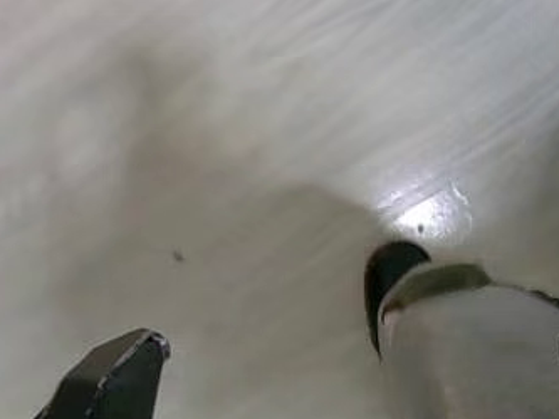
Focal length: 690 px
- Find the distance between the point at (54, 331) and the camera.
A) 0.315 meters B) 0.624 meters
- B
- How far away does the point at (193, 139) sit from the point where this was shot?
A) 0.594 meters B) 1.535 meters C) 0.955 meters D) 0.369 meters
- A
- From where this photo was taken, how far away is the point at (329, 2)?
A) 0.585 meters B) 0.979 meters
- A
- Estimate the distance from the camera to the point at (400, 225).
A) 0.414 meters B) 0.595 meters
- B
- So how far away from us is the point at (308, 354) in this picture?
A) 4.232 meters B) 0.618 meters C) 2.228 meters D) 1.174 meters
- B
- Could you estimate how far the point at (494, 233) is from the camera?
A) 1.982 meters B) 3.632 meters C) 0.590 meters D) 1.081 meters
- C
